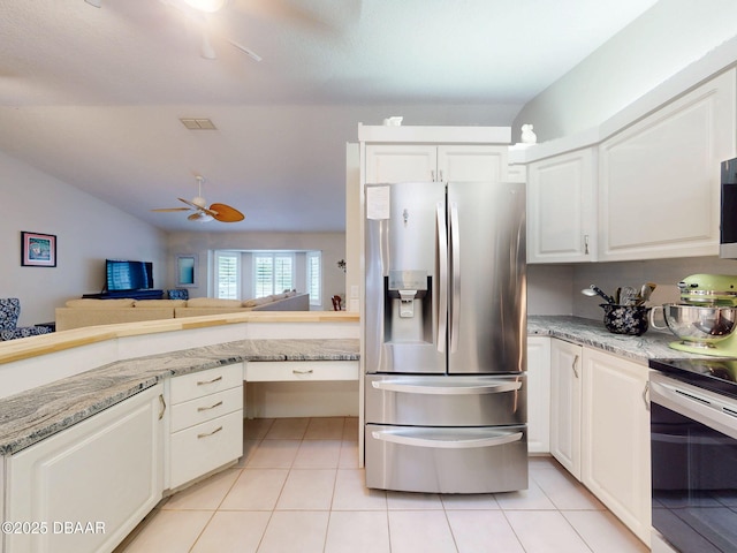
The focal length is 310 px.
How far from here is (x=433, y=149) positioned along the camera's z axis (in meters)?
1.98

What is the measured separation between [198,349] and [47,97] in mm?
3250

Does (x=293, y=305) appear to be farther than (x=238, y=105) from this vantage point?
Yes

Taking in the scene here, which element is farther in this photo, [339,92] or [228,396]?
[339,92]

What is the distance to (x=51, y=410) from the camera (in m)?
1.09

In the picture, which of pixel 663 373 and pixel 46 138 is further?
pixel 46 138

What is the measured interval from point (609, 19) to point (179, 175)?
5.47m

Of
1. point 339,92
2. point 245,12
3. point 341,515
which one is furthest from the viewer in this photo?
point 339,92

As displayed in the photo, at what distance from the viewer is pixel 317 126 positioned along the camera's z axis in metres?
3.68

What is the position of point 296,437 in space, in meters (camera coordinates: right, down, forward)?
(-0.54, 1.20, 2.31)

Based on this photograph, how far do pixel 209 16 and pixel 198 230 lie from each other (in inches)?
280

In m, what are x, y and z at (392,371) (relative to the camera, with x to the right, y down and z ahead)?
(0.12, 0.50, 1.63)

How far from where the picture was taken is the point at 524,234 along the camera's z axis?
5.29 feet

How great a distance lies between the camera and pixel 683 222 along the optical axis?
1.39m

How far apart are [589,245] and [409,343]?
1315mm

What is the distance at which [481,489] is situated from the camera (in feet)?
5.23

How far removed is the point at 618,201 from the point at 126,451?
8.95ft

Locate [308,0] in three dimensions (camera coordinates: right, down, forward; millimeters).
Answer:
(-347, -1584, 1782)

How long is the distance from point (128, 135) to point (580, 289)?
542cm

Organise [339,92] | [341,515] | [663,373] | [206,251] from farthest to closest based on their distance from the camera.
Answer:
[206,251], [339,92], [341,515], [663,373]

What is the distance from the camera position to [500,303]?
1.60m

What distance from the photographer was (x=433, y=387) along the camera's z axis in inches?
62.7

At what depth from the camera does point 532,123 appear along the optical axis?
288 centimetres
